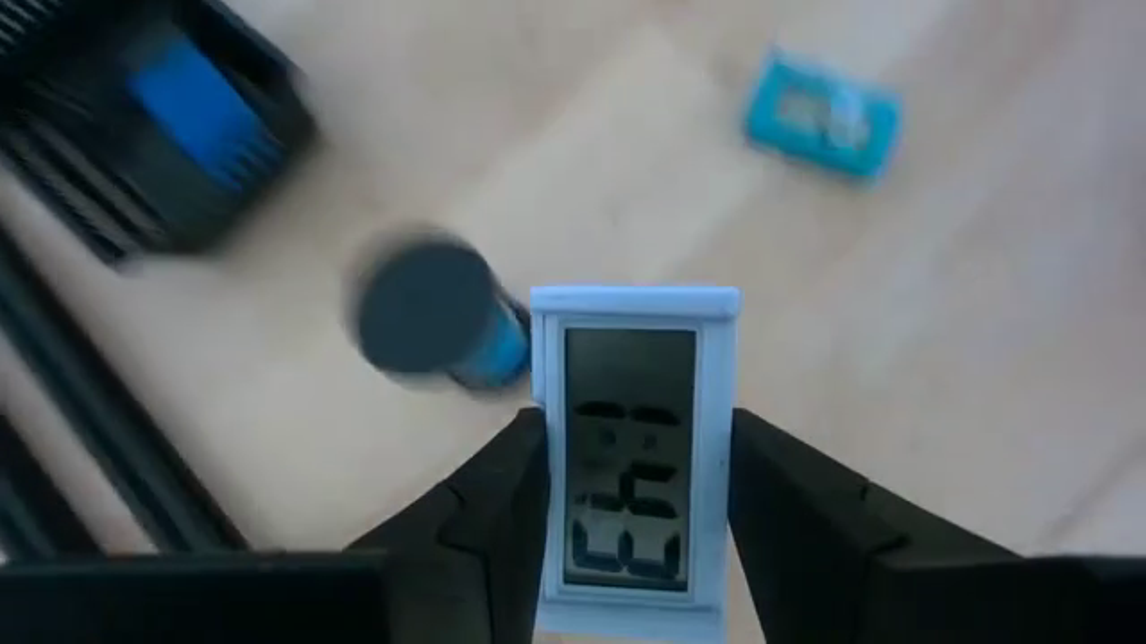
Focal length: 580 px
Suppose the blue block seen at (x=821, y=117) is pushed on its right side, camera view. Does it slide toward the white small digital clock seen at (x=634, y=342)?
yes
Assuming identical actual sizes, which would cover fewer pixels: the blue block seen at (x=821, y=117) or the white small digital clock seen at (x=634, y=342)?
the blue block
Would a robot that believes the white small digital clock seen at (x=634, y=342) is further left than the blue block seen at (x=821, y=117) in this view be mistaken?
no
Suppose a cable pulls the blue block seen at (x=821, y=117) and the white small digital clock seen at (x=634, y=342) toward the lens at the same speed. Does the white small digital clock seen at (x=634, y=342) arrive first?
yes
